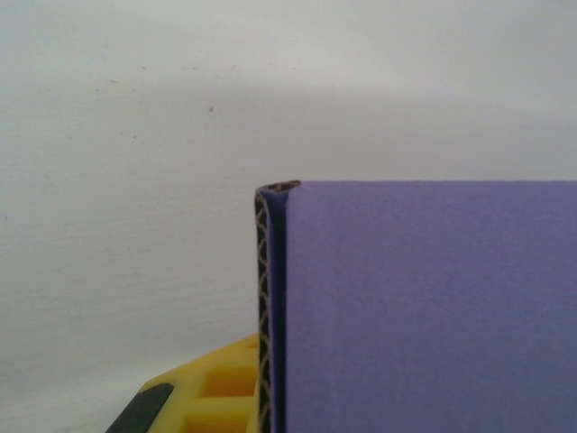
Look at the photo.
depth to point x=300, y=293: 56 millimetres
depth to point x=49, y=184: 165 millimetres
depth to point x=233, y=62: 233 millimetres
